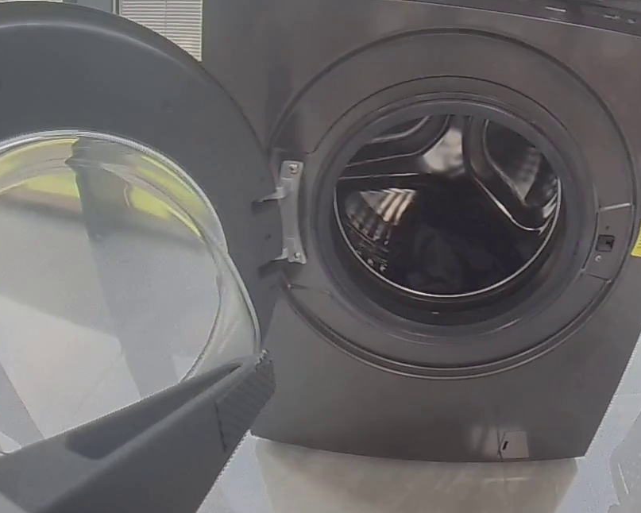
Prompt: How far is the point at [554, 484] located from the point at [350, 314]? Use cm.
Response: About 48.1 cm, straight-line.

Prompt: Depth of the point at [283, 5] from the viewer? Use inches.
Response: The camera is 14.9 in from the point at [283, 5].

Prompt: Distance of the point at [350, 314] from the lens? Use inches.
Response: Roughly 22.2 in from the viewpoint.

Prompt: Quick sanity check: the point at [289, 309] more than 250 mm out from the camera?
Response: Yes

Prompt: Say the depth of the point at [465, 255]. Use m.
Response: About 0.629 m.

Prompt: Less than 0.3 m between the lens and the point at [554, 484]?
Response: No

